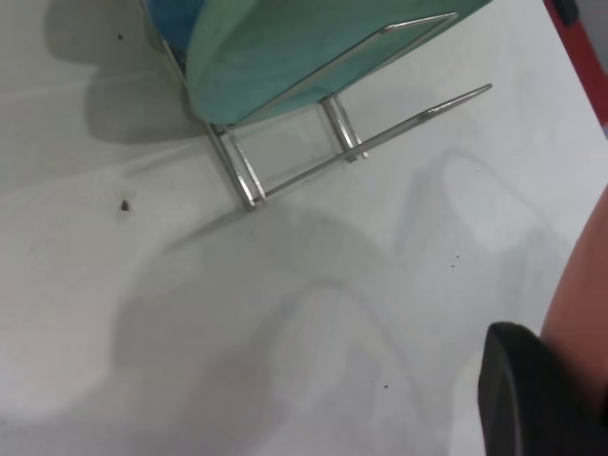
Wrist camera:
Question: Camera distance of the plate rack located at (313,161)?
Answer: about 0.312 meters

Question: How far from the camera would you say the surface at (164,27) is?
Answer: about 0.219 meters

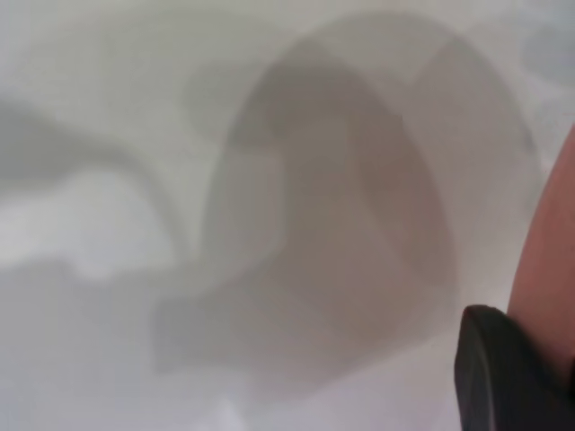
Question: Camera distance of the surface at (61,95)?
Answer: about 0.161 meters

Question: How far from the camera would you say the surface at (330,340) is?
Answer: about 0.221 meters

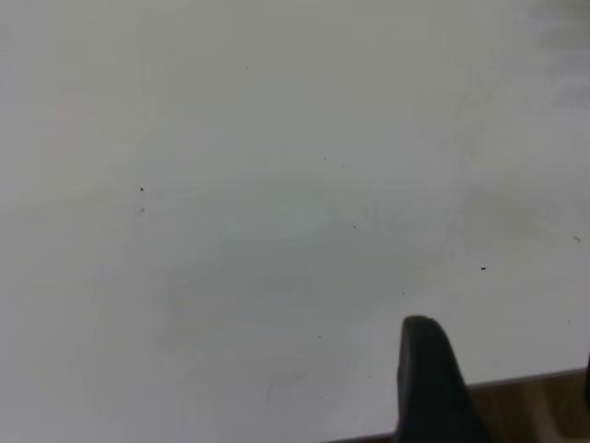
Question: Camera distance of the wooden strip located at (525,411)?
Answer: about 0.404 meters

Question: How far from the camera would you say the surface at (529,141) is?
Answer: about 0.499 meters

